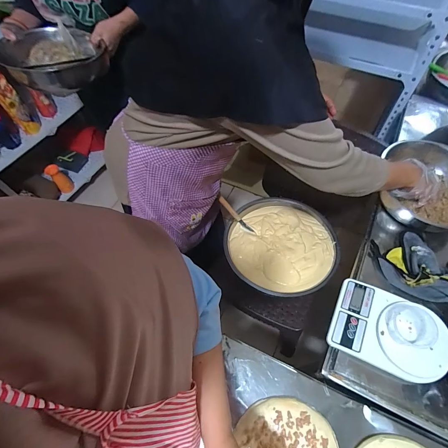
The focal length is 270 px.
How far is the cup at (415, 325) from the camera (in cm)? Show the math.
Opposite edges: (385, 325), (437, 325)
Real size ≈ 9.8 cm
Apparent size = 437 - 385 = 52 px
Distance from the camera = focal length * real size / apparent size = 270 * 9.8 / 52 = 50.9 cm
